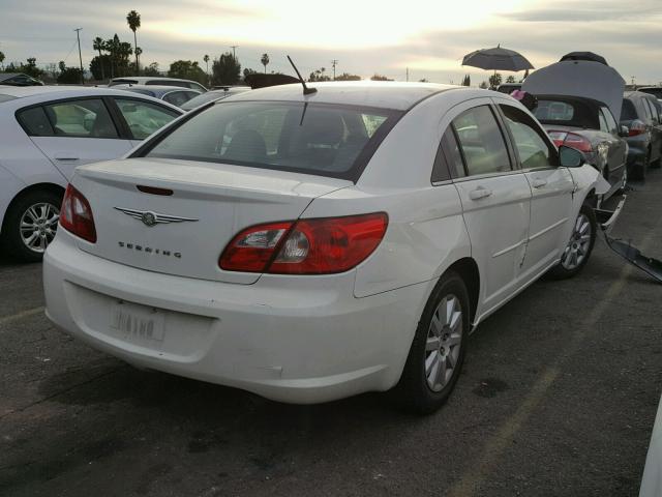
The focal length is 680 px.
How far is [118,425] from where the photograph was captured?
3.20m

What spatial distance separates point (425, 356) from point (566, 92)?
9.30m

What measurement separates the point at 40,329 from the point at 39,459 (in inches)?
67.6

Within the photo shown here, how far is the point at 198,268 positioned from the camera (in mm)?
2736

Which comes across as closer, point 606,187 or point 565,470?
point 565,470

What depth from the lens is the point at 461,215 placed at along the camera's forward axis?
11.0ft

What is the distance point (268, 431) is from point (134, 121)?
461 centimetres

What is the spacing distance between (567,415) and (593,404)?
228 mm

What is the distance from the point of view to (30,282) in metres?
5.51

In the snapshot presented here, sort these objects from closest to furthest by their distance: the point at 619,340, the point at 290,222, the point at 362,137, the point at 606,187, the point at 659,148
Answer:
the point at 290,222, the point at 362,137, the point at 619,340, the point at 606,187, the point at 659,148

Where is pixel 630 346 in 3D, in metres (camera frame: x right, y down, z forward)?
(1.94, 0.63, 4.39)

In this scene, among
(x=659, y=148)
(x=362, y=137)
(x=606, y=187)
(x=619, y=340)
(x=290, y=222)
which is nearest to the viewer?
(x=290, y=222)

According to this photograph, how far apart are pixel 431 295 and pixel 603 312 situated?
8.39 feet

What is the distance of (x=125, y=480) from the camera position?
2742 millimetres

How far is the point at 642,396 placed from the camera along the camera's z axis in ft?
12.0

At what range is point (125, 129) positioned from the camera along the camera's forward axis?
6734 mm

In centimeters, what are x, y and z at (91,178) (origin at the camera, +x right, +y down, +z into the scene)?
(-111, -32, 314)

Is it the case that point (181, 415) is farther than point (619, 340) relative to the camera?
No

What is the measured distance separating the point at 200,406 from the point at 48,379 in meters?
0.93

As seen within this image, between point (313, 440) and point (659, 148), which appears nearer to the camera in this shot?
point (313, 440)

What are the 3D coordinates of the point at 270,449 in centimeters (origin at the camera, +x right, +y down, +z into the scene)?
(-27, 90, 302)

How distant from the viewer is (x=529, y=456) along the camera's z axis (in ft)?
9.87

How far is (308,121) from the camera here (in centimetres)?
346
